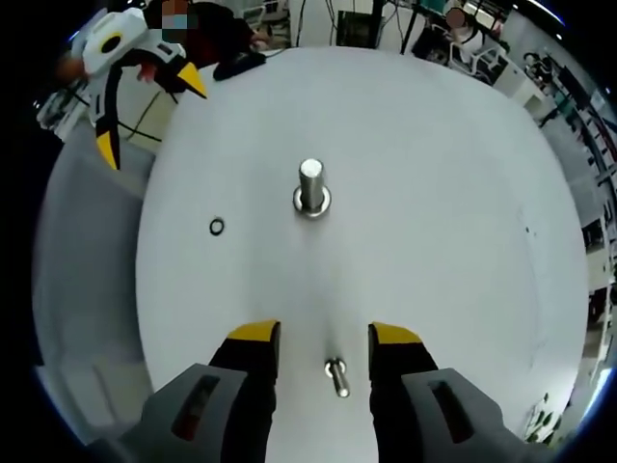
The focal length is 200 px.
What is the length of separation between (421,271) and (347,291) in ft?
0.26

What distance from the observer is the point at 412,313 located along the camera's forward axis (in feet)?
0.58

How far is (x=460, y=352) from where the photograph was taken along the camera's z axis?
161 mm

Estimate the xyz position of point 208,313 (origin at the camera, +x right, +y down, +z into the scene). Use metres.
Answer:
(-0.106, 0.075, 0.173)

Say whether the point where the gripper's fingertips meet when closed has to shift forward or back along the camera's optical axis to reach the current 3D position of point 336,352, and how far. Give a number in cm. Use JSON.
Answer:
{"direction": "forward", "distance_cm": 4.1}

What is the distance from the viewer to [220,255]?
0.19 m

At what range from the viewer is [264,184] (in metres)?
0.21

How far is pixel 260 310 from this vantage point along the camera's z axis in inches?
6.93

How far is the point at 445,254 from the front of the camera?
0.19 metres

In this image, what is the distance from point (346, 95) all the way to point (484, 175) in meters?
0.25

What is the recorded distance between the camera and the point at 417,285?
0.18m

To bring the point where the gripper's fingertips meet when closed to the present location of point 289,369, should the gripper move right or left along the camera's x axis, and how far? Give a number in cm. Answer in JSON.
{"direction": "left", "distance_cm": 2.8}

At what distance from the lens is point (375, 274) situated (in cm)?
18.7

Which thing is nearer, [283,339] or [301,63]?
[283,339]

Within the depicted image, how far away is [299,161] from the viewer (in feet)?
0.72

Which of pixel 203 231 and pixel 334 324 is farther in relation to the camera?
pixel 203 231

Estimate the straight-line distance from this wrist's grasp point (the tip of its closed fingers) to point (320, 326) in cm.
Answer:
5.1

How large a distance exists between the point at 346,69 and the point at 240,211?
12.74 inches

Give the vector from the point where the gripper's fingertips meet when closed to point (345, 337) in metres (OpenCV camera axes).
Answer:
(0.023, 0.030, 0.045)

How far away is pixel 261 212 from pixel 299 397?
0.19 metres

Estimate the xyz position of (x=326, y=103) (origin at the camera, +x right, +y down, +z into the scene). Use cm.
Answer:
(1.5, -19.2, 25.1)

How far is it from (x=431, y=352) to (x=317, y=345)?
0.394 feet

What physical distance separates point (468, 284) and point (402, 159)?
169 millimetres

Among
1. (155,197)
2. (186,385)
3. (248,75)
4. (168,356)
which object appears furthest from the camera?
(248,75)

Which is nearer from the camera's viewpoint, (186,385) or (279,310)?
(186,385)

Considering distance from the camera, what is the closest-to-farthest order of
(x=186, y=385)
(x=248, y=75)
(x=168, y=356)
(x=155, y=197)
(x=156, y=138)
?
(x=186, y=385) → (x=168, y=356) → (x=155, y=197) → (x=156, y=138) → (x=248, y=75)

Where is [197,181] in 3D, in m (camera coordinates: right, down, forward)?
(-0.144, -0.067, 0.213)
